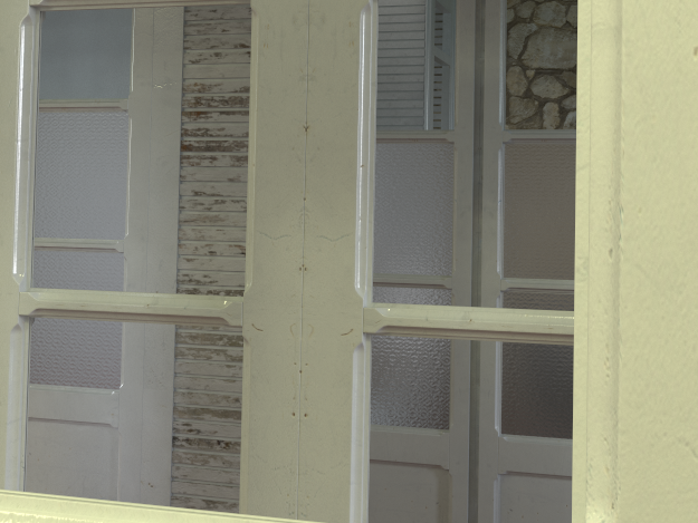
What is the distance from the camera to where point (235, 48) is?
297 centimetres

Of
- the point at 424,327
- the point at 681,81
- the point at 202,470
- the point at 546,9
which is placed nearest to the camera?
the point at 681,81

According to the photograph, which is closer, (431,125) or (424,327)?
(424,327)

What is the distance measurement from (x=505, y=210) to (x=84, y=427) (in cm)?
148

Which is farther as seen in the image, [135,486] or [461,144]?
[135,486]

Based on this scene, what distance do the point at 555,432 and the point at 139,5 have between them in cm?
180

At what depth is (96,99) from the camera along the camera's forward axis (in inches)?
123

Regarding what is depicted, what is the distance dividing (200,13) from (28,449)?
1470 mm

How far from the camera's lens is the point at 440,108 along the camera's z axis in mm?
2774

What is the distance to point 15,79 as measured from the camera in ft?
4.65

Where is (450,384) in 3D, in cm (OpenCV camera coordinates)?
(29, 34, 280)

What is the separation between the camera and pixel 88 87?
3128 mm

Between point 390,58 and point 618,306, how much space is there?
2546mm

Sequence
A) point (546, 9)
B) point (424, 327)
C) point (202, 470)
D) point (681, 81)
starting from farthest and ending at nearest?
1. point (202, 470)
2. point (546, 9)
3. point (424, 327)
4. point (681, 81)

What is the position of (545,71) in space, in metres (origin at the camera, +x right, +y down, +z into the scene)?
(0.54, -0.52, 2.67)

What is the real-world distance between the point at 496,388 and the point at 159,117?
1298 mm

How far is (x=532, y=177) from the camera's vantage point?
8.86 ft

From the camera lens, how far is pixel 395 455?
2849mm

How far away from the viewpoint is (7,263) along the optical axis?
143 centimetres

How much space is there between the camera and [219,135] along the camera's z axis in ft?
9.80

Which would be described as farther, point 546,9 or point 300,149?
point 546,9

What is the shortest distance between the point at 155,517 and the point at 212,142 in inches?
104

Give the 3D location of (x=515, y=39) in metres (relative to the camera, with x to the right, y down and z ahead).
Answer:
(0.46, -0.62, 2.70)
